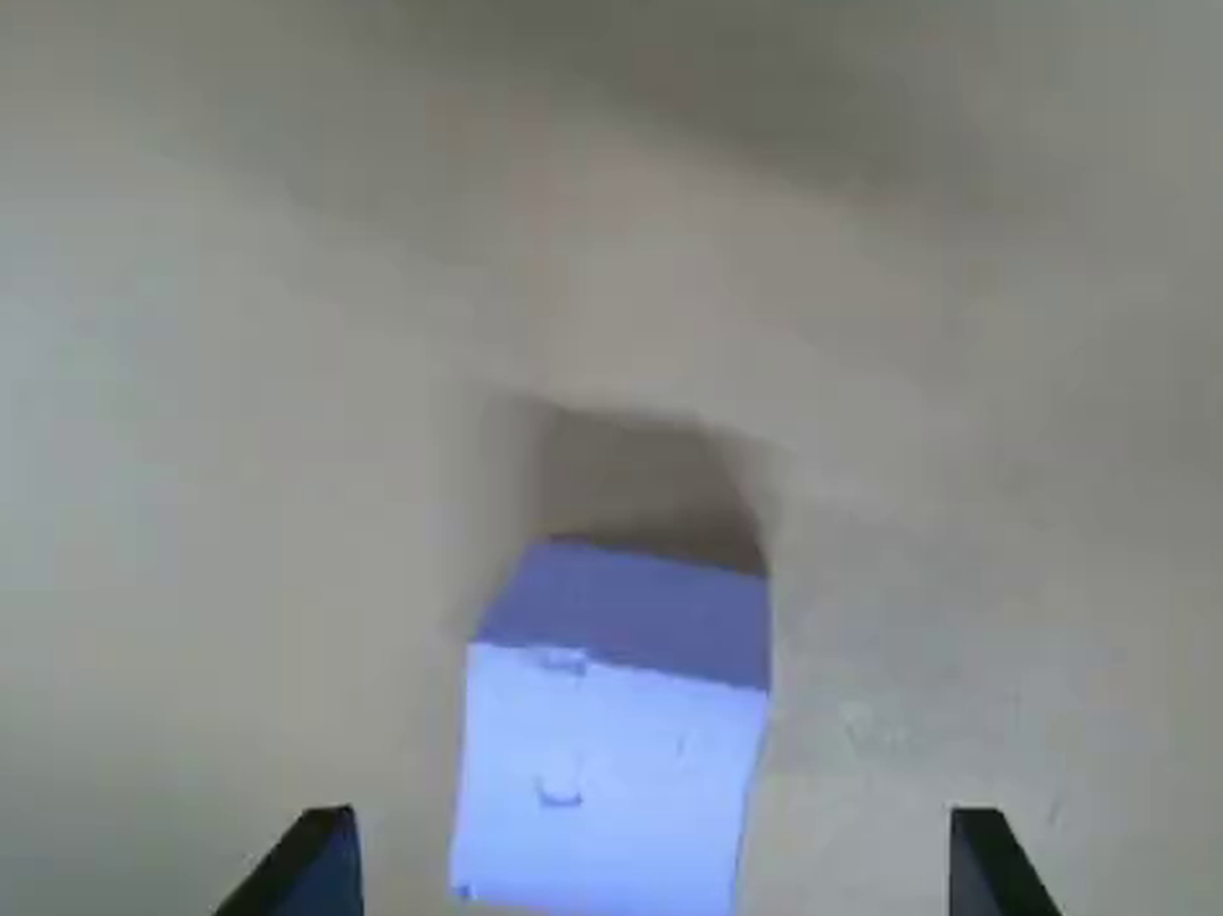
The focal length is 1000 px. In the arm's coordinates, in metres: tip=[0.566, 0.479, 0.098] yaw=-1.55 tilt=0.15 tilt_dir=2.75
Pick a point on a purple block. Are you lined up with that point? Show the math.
Purple block: at (620, 667)
Where the gripper would land: (681, 726)
Offset right in the picture ~ -0.011 m
Offset up in the picture ~ 0.011 m
Picture right, in the arm's axes = (cos(yaw), sin(yaw)) = (cos(-1.55), sin(-1.55)) = (0.021, -1.000)
Picture up, in the arm's axes = (-sin(yaw), cos(yaw)) = (1.000, 0.021)
Move = offset right * picture right + offset up * picture up = -0.011 * (0.021, -1.000) + 0.011 * (1.000, 0.021) = (0.011, 0.011) m
Target = tip + move = (0.566, 0.479) + (0.011, 0.011) = (0.577, 0.490) m
Length of the move = sqrt(0.011**2 + 0.011**2) = 0.016 m
Lined up (within 0.02 m)? 0.016 < 0.02, so yes
